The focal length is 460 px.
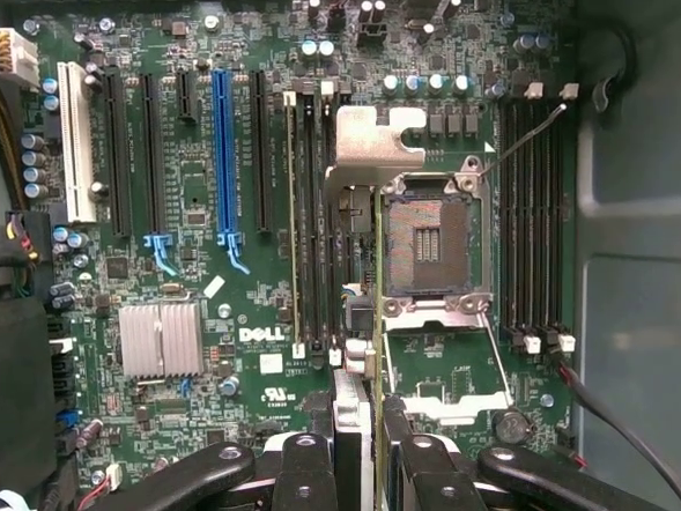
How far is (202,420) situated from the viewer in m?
0.27

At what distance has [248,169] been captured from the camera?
0.26 m

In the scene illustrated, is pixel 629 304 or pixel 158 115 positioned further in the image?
pixel 158 115

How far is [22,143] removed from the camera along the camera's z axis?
0.25 m

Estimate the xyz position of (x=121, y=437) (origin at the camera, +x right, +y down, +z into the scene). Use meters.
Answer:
(-0.131, 0.110, 0.265)

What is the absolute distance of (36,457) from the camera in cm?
22.3

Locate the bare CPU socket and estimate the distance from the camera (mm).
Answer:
(436, 246), 271 mm

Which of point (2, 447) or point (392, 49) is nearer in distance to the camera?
point (2, 447)

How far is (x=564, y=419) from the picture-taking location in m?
0.28

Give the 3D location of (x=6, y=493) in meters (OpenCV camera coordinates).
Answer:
(-0.134, 0.096, 0.175)

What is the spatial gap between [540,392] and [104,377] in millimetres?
266

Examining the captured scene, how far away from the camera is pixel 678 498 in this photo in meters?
0.20

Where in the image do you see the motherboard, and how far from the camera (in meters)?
(249, 334), 0.267 meters

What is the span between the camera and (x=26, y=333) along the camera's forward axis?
219mm

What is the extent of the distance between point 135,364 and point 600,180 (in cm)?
28.4

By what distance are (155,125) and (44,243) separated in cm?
9.1

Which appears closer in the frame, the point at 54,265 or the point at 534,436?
the point at 54,265

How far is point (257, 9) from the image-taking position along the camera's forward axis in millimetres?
260

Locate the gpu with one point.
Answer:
(360, 142)
